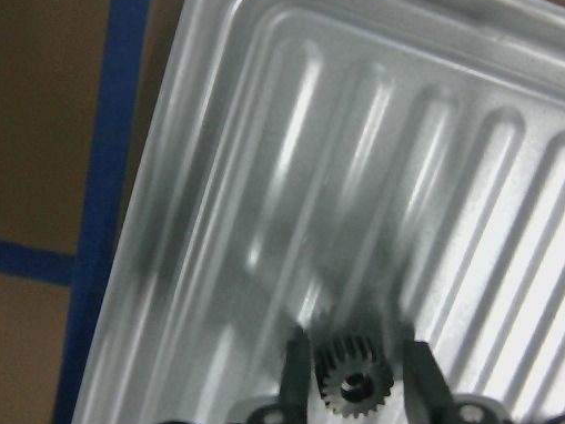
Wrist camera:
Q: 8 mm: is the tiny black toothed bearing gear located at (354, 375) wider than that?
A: yes
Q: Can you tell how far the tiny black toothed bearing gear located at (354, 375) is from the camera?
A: roughly 15.1 cm
